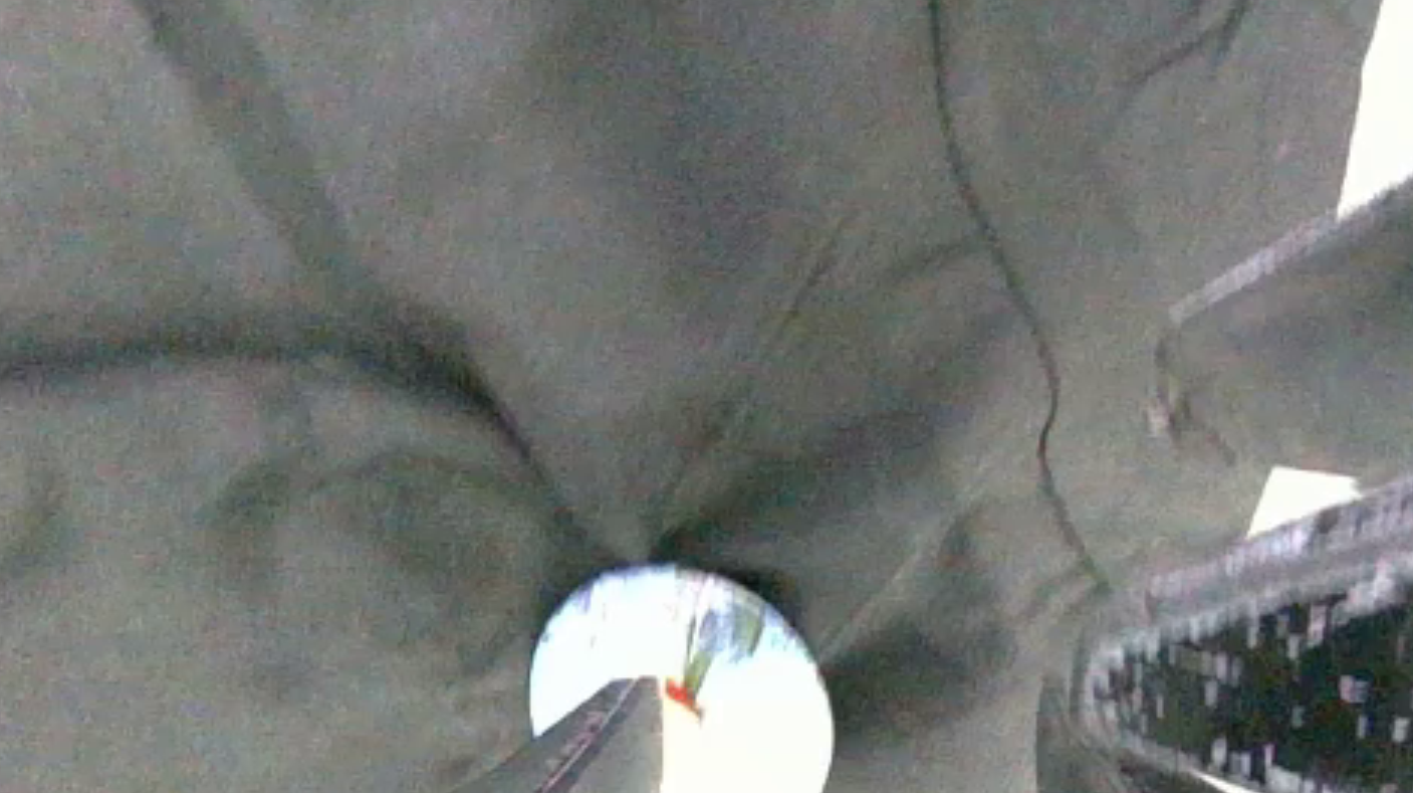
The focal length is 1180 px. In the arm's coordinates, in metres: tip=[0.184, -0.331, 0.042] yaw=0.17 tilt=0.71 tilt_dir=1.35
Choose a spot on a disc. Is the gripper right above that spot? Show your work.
Disc: pixel (748, 719)
Going straight down, the gripper lands at: (805, 668)
Offset right in the picture ≈ -0.007 m
Offset up in the picture ≈ -0.007 m
Picture right, in the arm's axes = (cos(yaw), sin(yaw)) = (cos(0.17), sin(0.17)) = (0.986, 0.169)
Picture up, in the arm's axes = (-sin(yaw), cos(yaw)) = (-0.169, 0.986)
Move = offset right × picture right + offset up × picture up = -0.007 × (0.986, 0.169) + (-0.007) × (-0.169, 0.986) = (-0.006, -0.008) m
Goal = tip + move = (0.184, -0.331) + (-0.006, -0.008) = (0.178, -0.339) m
Length of the move = √((-0.006)² + (-0.008)²) = 0.010 m
Lined up (within 0.02 m)? 0.010 < 0.02, so yes
